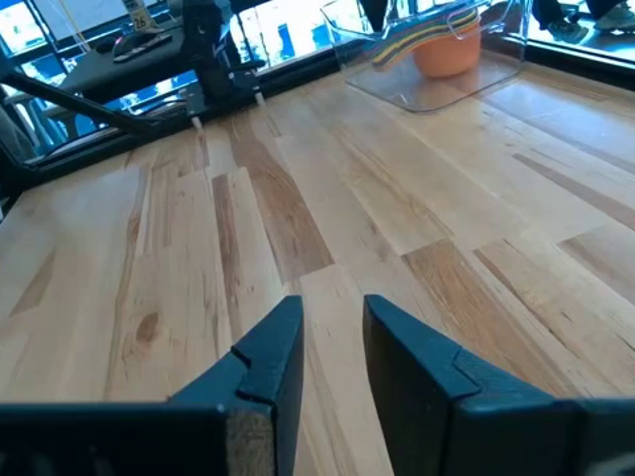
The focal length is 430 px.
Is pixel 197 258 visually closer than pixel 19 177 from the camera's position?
Yes

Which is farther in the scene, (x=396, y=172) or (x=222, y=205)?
(x=222, y=205)

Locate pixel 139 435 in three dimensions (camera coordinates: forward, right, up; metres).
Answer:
(0.033, -0.014, -0.016)

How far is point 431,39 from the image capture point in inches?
18.63

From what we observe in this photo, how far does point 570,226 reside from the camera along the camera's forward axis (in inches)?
11.54

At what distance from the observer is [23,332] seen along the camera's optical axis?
363 mm

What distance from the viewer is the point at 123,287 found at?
0.377 metres

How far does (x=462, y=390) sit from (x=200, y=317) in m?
0.280

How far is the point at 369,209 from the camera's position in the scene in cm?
37.0

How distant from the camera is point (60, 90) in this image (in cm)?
61.6

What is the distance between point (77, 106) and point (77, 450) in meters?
0.720

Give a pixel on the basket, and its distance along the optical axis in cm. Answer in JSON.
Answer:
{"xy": [402, 81], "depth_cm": 52.7}

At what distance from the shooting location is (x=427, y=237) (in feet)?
1.059

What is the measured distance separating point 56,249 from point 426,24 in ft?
1.574

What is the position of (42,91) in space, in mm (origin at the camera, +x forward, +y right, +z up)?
(605, -403, 215)

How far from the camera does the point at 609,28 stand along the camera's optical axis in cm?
50.4

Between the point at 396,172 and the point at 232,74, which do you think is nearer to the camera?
the point at 396,172

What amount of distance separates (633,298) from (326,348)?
0.565ft
